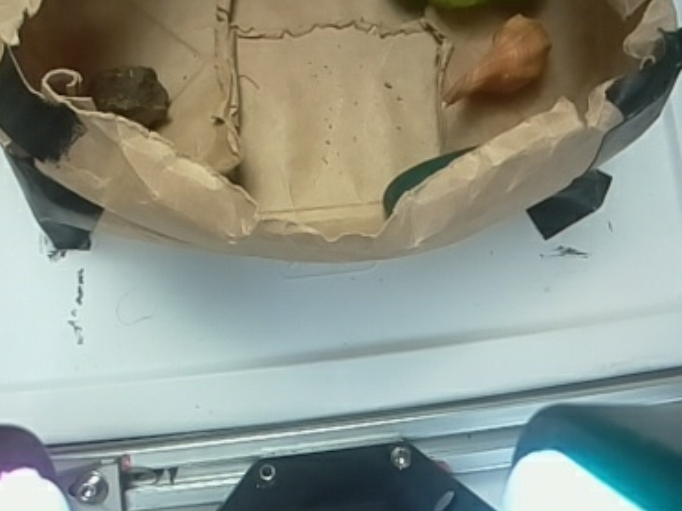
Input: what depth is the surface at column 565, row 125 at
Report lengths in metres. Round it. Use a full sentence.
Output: Seen from the camera, the surface at column 565, row 125 lies at a depth of 0.19 metres.
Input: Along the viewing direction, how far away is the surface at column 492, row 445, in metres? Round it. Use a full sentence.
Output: The camera sees the surface at column 492, row 445 at a depth of 0.29 metres.
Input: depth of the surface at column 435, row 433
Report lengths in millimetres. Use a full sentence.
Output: Along the camera's viewing axis, the surface at column 435, row 433 is 290 millimetres out.
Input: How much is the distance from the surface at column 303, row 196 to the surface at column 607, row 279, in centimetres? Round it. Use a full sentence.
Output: distance from the surface at column 303, row 196 to the surface at column 607, row 279 is roughly 15 centimetres
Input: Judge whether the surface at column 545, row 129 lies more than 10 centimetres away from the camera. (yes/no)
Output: Yes
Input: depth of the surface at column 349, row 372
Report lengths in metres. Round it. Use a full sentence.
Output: Looking through the camera, the surface at column 349, row 372 is about 0.29 metres away.
